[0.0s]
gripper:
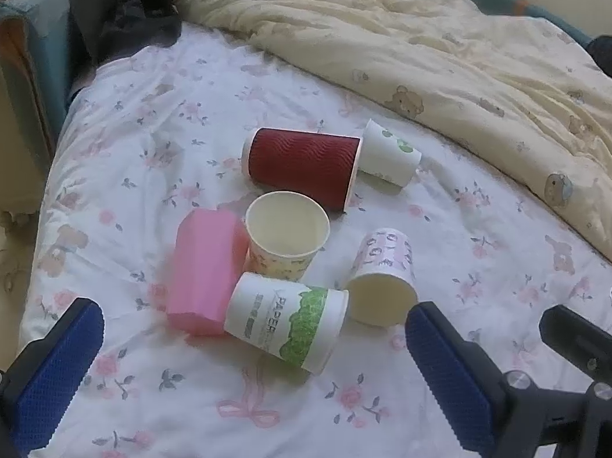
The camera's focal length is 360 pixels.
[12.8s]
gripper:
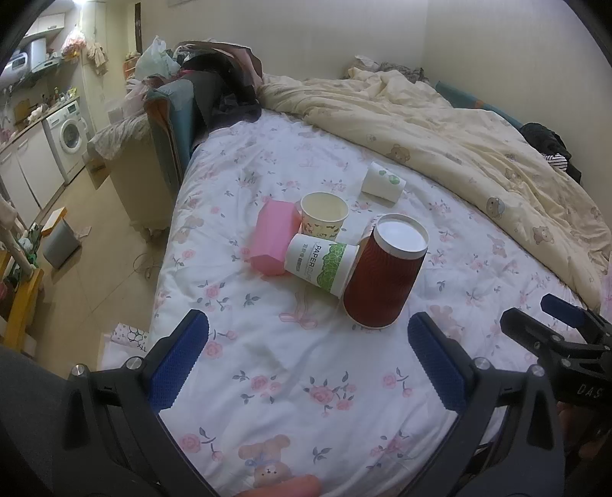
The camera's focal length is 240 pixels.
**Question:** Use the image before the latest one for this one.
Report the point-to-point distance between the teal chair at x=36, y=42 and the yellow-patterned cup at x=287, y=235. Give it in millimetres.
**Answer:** I'd say 419 millimetres.

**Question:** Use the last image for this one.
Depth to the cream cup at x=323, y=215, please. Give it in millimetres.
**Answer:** I'd estimate 326 millimetres.

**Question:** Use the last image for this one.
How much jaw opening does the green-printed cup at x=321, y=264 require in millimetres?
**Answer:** Best guess: 58 millimetres.

